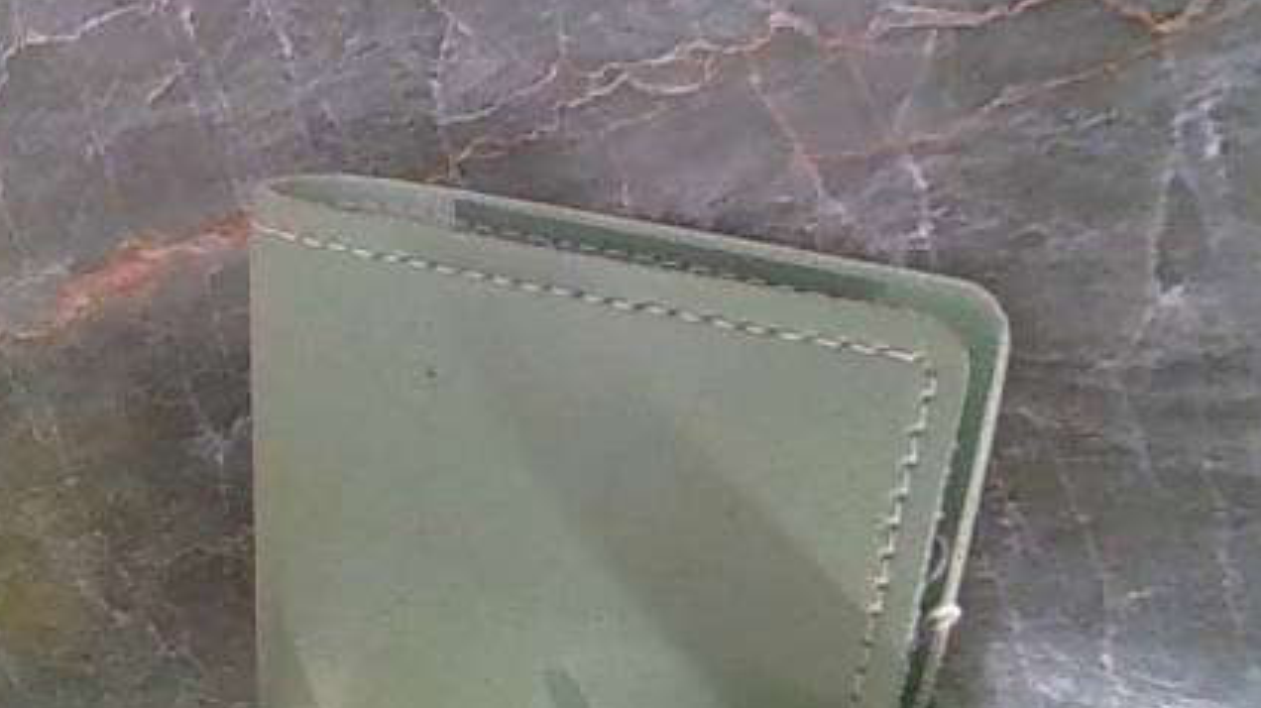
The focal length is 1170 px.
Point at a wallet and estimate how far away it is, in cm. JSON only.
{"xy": [634, 480], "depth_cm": 11.2}
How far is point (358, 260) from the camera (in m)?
0.12
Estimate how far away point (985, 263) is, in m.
0.11
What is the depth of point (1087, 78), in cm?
10.1
